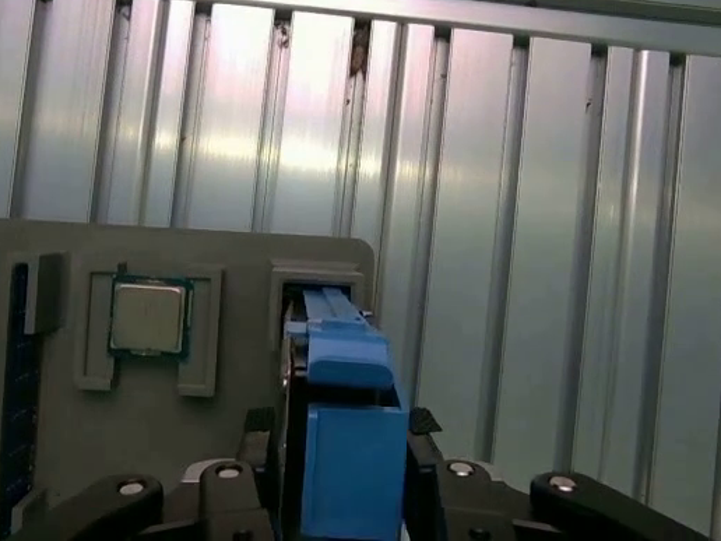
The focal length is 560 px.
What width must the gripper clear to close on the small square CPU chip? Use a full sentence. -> Edge to edge, the small square CPU chip spans 3.3 centimetres.
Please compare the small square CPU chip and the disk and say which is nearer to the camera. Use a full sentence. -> In this photo, of the small square CPU chip and the disk, the one closer to the camera is the disk.
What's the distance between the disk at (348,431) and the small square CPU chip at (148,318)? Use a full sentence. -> The estimated distance from the small square CPU chip to the disk is 15.9 centimetres.
